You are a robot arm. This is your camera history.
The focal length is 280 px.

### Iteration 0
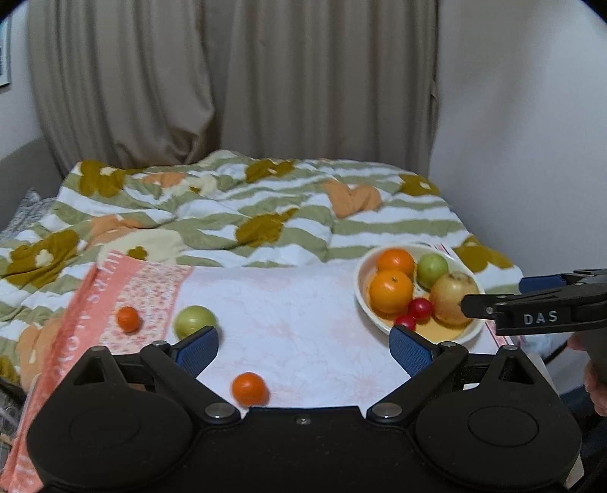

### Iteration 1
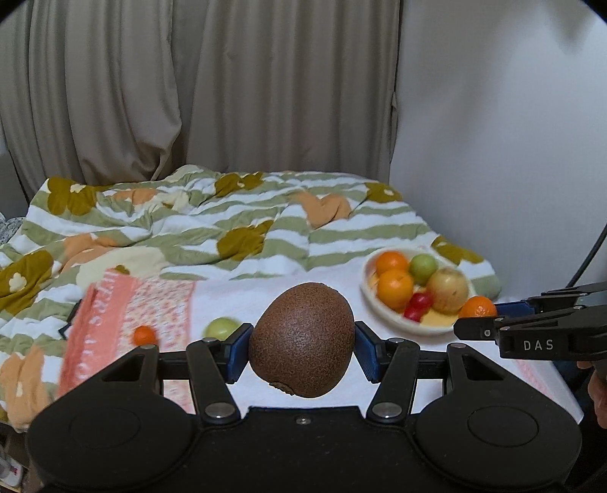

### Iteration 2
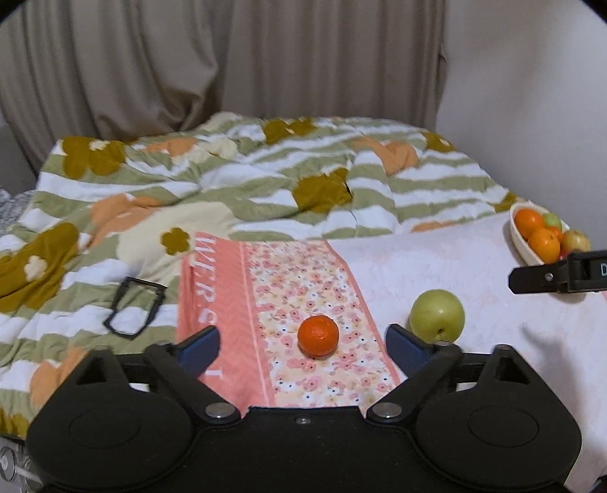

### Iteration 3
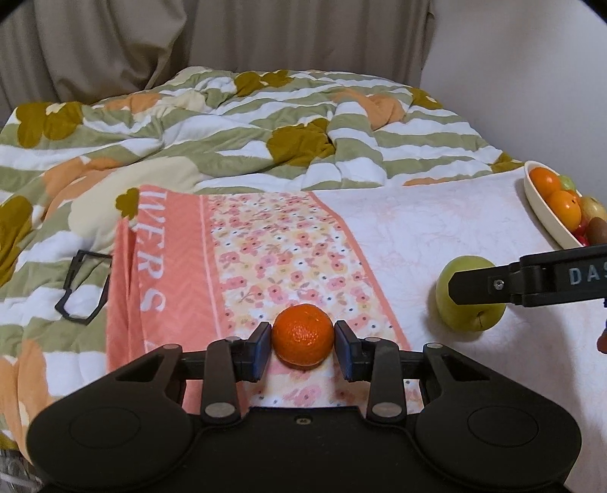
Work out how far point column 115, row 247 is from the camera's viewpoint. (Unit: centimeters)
Point column 115, row 247 has a depth from the camera of 16.9 cm.
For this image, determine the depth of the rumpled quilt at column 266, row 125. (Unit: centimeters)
The estimated depth of the rumpled quilt at column 266, row 125 from the camera is 66.0 cm.
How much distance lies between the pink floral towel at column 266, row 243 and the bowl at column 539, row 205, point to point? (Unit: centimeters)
The bowl at column 539, row 205 lies at a distance from the pink floral towel at column 266, row 243 of about 33.2 cm.
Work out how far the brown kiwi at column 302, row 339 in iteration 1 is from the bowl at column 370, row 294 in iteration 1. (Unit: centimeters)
The vector from the brown kiwi at column 302, row 339 in iteration 1 to the bowl at column 370, row 294 in iteration 1 has a length of 28.6 cm.
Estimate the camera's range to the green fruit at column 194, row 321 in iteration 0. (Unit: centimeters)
Relative to the camera, the green fruit at column 194, row 321 in iteration 0 sits at a depth of 30.6 cm.
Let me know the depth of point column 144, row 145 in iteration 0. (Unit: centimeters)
Point column 144, row 145 in iteration 0 lies at roughly 116.2 cm from the camera.
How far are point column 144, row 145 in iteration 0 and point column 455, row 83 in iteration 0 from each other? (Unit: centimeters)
Between point column 144, row 145 in iteration 0 and point column 455, row 83 in iteration 0, the distance is 150.2 cm.
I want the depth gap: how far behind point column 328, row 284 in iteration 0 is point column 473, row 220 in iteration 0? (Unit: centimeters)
Compared with point column 328, row 284 in iteration 0, point column 473, row 220 in iteration 0 is farther from the lens by 60.7 cm.
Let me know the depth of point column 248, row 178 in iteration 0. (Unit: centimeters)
The depth of point column 248, row 178 in iteration 0 is 112.1 cm.
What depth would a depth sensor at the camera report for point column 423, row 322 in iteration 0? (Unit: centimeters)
Looking through the camera, point column 423, row 322 in iteration 0 is about 35.6 cm away.
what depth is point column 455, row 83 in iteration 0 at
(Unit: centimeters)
Point column 455, row 83 in iteration 0 lies at roughly 93.9 cm from the camera.
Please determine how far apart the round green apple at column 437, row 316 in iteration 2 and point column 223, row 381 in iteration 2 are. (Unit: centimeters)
The distance from the round green apple at column 437, row 316 in iteration 2 to point column 223, row 381 in iteration 2 is 19.3 cm.
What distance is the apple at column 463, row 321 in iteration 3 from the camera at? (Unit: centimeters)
The picture puts the apple at column 463, row 321 in iteration 3 at a depth of 16.2 cm.
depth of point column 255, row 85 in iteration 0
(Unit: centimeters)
Along the camera's viewing axis, point column 255, row 85 in iteration 0 is 116.8 cm out.
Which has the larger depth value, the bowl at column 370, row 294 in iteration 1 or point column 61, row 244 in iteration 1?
Comparing the bowl at column 370, row 294 in iteration 1 with point column 61, row 244 in iteration 1, the object at greater depth is point column 61, row 244 in iteration 1.
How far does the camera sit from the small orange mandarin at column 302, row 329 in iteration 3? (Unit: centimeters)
The picture puts the small orange mandarin at column 302, row 329 in iteration 3 at a depth of 14.6 cm.
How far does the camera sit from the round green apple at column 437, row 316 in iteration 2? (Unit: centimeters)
In camera coordinates, the round green apple at column 437, row 316 in iteration 2 has a depth of 22.5 cm.
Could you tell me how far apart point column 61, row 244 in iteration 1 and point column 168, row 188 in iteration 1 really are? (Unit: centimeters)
The distance of point column 61, row 244 in iteration 1 from point column 168, row 188 in iteration 1 is about 53.1 cm.
